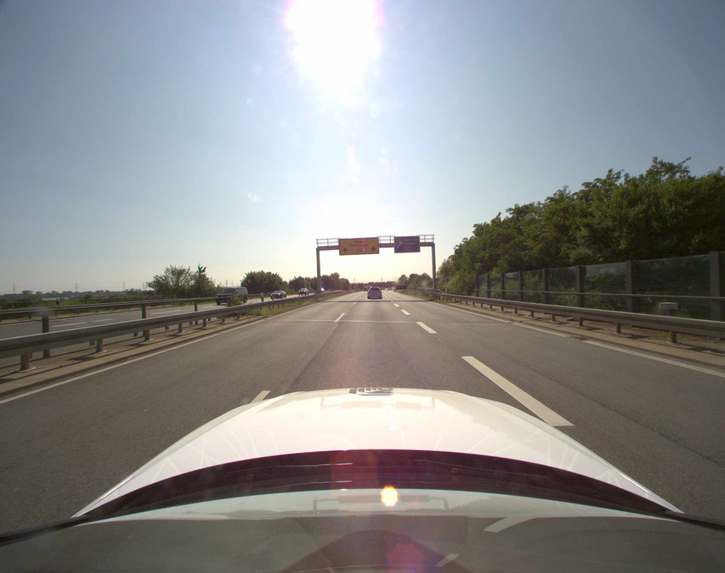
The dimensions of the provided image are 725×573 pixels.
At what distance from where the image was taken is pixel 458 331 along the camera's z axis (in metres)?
8.82

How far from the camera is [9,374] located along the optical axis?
4.72 metres

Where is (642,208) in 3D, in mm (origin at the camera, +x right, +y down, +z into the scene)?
(16845, -4645, 16589)

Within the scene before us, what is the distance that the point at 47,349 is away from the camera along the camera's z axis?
495 centimetres

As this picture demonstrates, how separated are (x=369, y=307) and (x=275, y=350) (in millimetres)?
13173

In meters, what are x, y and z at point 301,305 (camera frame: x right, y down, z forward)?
(-5.38, 1.66, 22.17)

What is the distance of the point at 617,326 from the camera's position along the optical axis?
843cm

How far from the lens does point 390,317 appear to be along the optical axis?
13271 millimetres

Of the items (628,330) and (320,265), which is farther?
(320,265)

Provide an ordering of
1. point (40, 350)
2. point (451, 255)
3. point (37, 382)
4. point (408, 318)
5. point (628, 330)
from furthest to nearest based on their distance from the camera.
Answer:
point (451, 255) > point (408, 318) > point (628, 330) > point (40, 350) > point (37, 382)

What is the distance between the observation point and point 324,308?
19714 mm

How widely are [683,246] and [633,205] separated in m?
4.89

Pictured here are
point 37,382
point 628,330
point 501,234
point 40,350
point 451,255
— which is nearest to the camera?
point 37,382

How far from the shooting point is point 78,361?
5537 mm

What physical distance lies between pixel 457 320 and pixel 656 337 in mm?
6074

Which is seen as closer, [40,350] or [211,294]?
[40,350]

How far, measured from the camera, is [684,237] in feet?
51.3

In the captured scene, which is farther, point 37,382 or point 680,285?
point 680,285

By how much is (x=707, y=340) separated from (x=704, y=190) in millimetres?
15641

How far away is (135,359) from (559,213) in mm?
29184

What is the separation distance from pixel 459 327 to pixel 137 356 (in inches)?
367

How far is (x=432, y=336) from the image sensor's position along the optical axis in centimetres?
819

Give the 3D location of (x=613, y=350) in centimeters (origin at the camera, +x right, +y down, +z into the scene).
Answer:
(552, 146, 608)
